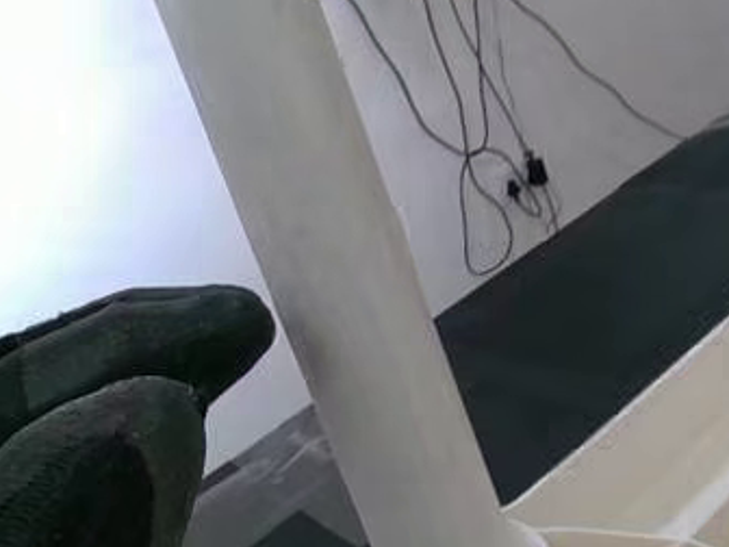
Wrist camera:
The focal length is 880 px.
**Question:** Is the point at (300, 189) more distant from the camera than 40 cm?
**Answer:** No.

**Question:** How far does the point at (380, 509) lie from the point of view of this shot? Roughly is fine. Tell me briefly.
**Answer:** That's 24 cm.

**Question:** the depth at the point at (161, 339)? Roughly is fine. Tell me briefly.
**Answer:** I'd say 19 cm.

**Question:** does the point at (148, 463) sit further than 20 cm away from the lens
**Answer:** No.

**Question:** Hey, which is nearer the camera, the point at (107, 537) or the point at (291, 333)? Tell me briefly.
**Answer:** The point at (107, 537) sits closer.

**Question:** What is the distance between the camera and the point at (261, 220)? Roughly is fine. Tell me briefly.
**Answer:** Around 23 cm.

